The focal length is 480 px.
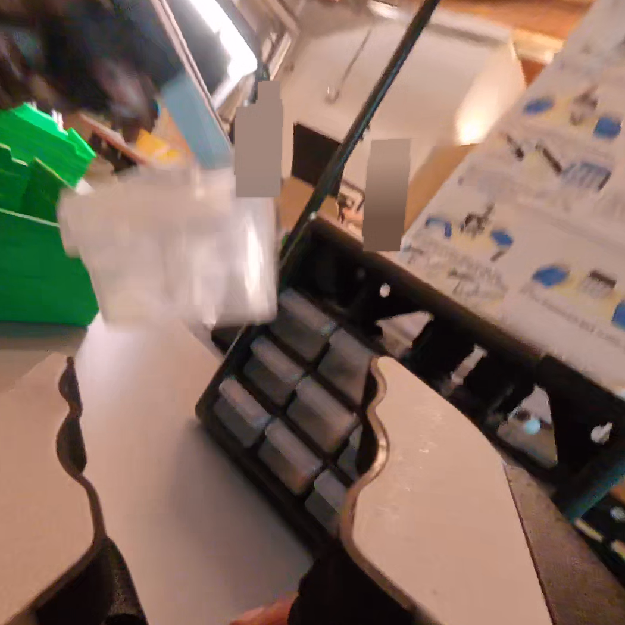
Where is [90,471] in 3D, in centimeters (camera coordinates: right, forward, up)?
(-15.1, 28.7, -10.8)

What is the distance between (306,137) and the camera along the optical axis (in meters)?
2.148

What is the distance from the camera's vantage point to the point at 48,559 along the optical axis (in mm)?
59

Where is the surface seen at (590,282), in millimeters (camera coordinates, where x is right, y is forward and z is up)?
(253, 526, 18)

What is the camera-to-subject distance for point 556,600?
68 millimetres

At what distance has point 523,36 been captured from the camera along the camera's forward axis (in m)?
4.929

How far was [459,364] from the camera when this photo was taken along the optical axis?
39.5 cm

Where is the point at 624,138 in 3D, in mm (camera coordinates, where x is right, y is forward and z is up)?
(291, 571, 158)

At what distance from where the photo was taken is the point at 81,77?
0.217 meters

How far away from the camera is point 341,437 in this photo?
1.223 feet

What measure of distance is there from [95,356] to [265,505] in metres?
0.213

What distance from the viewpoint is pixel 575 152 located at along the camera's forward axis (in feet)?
1.909

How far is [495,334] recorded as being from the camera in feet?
1.068
